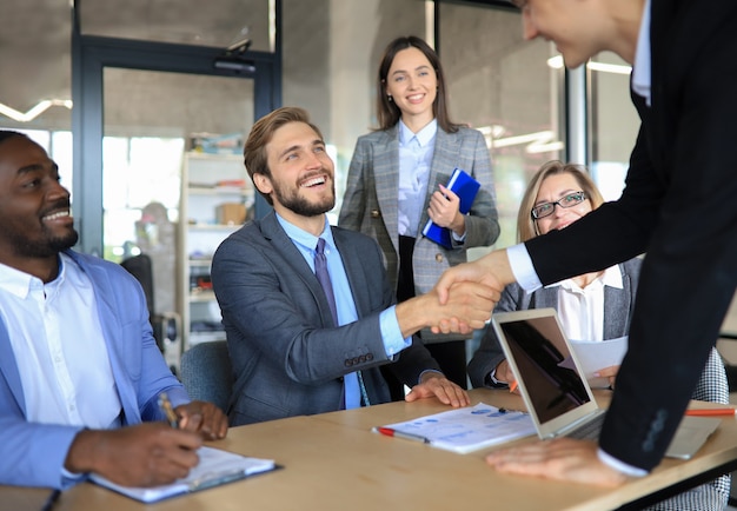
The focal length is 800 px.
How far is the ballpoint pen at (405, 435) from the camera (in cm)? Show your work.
Opposite edges: (373, 429), (429, 440)
True size across the view ≈ 11.8 cm
Size in the image = √((429 - 373)² + (440 - 429)²) = 57 px
Distance from the camera = focal length · true size / size in the image = 800 · 11.8 / 57 = 165.6 cm
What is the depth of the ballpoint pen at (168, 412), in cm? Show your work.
Opposite edges: (160, 394), (177, 428)
True size across the view ≈ 7.1 cm
Size in the image = √((177 - 160)² + (428 - 394)²) = 38 px
Distance from the camera = focal length · true size / size in the image = 800 · 7.1 / 38 = 149.5 cm
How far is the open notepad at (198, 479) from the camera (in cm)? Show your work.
Opposite edges: (88, 479), (277, 465)
True size across the view ≈ 31.3 cm
Size in the image = √((277 - 88)² + (479 - 465)²) = 190 px
Distance from the camera = focal length · true size / size in the image = 800 · 31.3 / 190 = 131.8 cm
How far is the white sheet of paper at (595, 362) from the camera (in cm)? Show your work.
Opposite edges: (570, 344), (627, 344)
True size across the view ≈ 15.2 cm
Size in the image = 627 - 570 = 57 px
Distance from the camera = focal length · true size / size in the image = 800 · 15.2 / 57 = 213.3 cm
